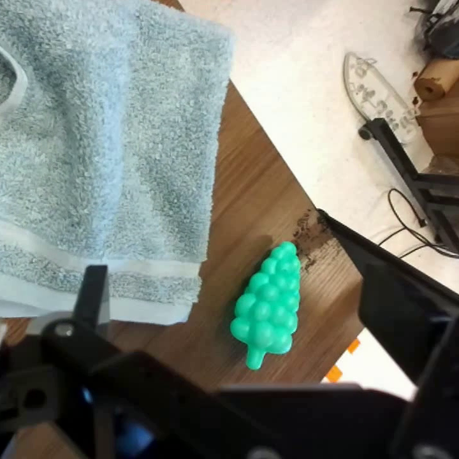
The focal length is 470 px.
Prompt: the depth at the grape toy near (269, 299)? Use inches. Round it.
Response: Roughly 11 inches from the viewpoint.

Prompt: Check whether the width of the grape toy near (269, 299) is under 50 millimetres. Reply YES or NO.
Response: YES

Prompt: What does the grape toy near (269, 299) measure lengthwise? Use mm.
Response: Around 85 millimetres, longest side.

